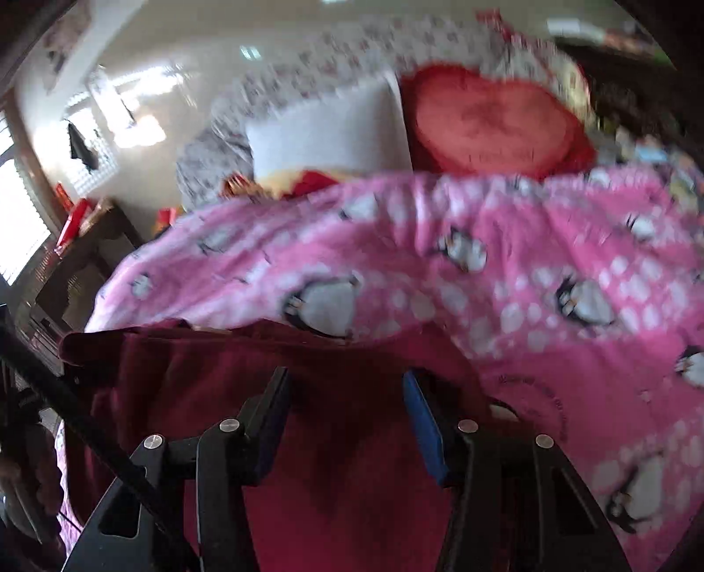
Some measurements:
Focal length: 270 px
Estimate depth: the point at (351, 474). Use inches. 3.9 in
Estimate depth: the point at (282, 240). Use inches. 11.0 in
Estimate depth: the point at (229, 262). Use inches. 11.1 in
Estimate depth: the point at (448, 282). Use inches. 6.8 in
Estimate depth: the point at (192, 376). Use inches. 5.3 in
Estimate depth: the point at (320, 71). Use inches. 19.1 in
